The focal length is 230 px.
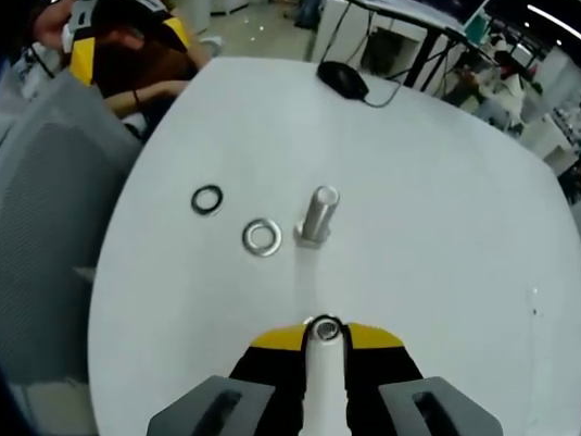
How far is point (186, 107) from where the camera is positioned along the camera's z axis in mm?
298

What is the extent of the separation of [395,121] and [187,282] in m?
0.370

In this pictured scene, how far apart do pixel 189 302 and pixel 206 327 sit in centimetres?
2.6

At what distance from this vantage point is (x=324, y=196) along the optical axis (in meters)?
0.159

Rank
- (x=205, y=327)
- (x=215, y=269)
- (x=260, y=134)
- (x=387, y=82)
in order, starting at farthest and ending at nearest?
(x=387, y=82), (x=260, y=134), (x=215, y=269), (x=205, y=327)

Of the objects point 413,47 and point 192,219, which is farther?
point 413,47

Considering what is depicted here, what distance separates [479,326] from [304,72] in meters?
0.488

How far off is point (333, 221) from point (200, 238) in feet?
0.432

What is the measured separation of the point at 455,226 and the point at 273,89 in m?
0.338

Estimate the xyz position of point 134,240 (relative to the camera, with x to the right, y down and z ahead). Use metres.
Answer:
(-0.163, 0.022, 0.197)

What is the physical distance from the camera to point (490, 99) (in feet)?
3.806

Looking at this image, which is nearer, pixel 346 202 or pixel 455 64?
pixel 346 202

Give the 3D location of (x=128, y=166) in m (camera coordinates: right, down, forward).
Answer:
(-0.232, -0.072, 0.262)

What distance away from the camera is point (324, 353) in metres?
0.166

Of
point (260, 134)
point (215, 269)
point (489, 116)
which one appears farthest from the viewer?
point (489, 116)

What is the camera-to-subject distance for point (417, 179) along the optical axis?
26.9cm

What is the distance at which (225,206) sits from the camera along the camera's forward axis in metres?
0.225

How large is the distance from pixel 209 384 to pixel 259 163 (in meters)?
0.229

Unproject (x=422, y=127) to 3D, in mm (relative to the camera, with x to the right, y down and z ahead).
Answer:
(227, -162, 333)

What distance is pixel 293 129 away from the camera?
0.286 meters

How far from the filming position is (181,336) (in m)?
0.163

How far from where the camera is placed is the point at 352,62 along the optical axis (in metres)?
1.621

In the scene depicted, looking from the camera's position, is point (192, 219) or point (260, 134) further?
point (260, 134)
